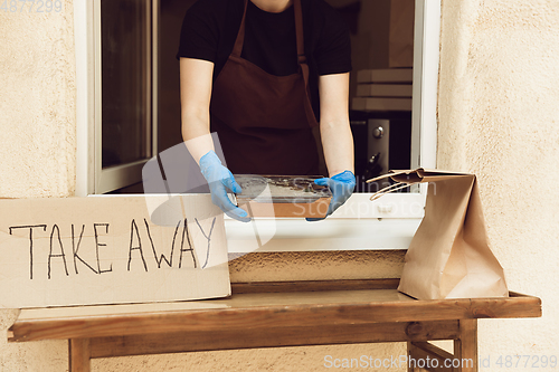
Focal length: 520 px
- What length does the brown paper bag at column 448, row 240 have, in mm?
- Looks like 306 mm.
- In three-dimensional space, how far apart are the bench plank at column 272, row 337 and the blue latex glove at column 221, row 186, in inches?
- Around 15.6 in, point to point.
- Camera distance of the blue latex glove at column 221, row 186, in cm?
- The depth is 126.2 cm.
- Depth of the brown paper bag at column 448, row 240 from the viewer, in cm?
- I'd say 119.1 cm.
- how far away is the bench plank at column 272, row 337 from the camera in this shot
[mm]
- 1281 mm, roughly.
